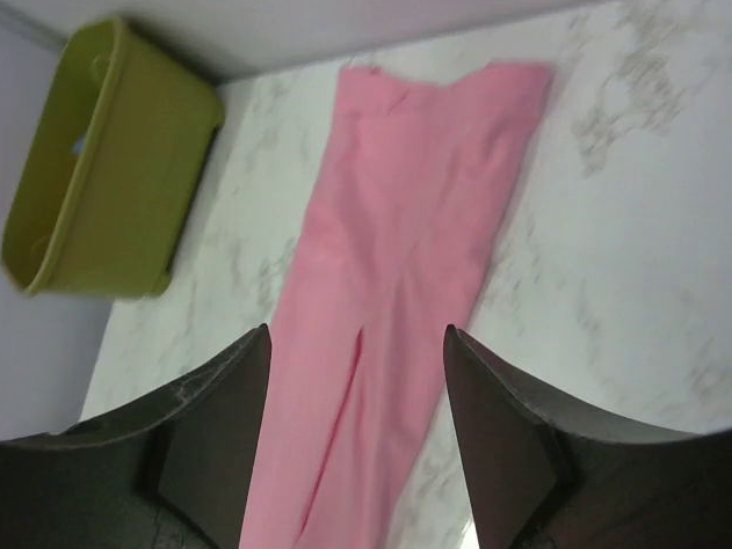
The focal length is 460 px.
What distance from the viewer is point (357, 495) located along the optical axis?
1.271 ft

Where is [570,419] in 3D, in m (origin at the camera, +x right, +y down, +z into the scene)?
(0.033, 0.024, 0.074)

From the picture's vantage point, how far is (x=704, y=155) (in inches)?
10.92

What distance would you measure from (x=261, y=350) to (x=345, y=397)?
301 mm

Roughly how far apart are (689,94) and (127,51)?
578 millimetres

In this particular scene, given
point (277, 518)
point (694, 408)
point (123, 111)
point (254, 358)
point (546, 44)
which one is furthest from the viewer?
point (123, 111)

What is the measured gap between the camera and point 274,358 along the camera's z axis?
0.490 meters

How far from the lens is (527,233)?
0.340m

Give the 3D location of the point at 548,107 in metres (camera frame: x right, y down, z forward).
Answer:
(0.140, -0.129, 0.349)

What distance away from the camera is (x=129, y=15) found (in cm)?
58.4

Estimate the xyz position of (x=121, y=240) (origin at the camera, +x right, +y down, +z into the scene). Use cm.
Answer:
(-32.4, -4.5, 59.4)

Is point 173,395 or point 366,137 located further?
point 366,137

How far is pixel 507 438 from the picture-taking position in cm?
8.6

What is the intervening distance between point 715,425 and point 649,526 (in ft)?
0.863

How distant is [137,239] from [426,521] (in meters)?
0.507

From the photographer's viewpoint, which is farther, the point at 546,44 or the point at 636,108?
the point at 546,44

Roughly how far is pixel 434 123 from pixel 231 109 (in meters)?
0.371

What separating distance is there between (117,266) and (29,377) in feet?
1.164

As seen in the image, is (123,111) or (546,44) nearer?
(546,44)

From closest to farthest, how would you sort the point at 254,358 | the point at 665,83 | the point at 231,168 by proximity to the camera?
the point at 254,358 < the point at 665,83 < the point at 231,168

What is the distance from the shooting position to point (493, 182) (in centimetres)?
36.2

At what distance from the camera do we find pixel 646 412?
27.0 centimetres

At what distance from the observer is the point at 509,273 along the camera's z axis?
1.122 feet
